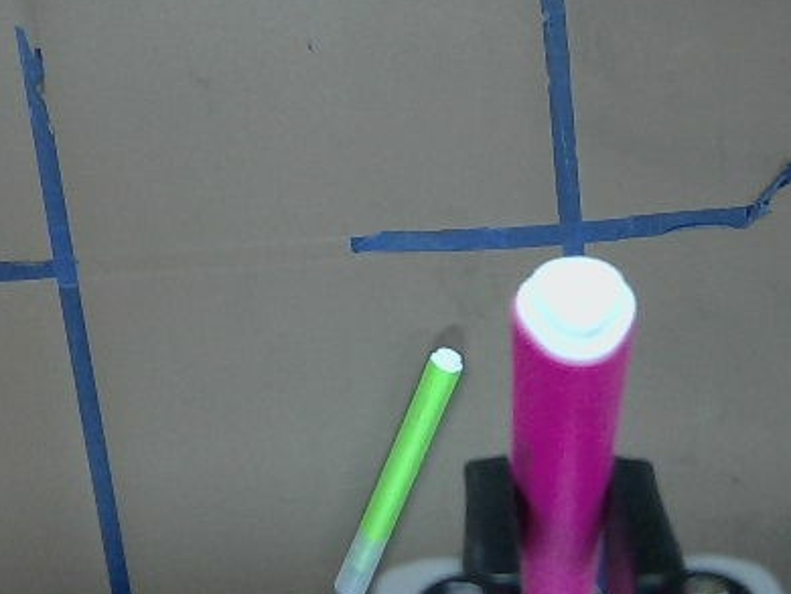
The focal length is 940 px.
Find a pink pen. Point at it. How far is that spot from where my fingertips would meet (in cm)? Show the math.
Where the fingertips would meet: pixel (559, 529), depth: about 16.0 cm
Pink pen: pixel (572, 315), depth: about 12.1 cm
Ahead = object depth - fingertip depth = 12.1 - 16.0 = -3.9 cm
Right of the fingertips: about -0.1 cm
Down from the fingertips: about -4.2 cm
Total distance = sqrt(ahead^2 + right^2 + down^2) = sqrt((-3.9)^2 + (-0.1)^2 + (-4.2)^2) = 5.7 cm
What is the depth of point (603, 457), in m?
0.139
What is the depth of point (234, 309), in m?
0.442
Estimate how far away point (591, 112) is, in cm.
41.6
